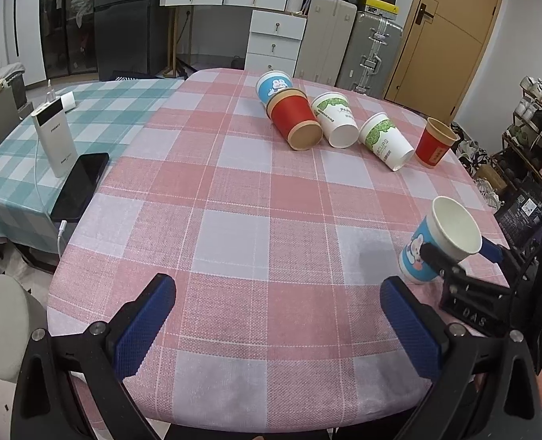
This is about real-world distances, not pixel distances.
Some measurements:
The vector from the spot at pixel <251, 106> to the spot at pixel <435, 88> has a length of 2466 mm.
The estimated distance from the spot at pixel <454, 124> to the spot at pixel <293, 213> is 2771 mm.
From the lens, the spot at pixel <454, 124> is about 1967 mm away.
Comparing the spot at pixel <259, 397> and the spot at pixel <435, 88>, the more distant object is the spot at pixel <435, 88>.
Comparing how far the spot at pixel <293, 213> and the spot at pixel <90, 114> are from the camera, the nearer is the spot at pixel <293, 213>.
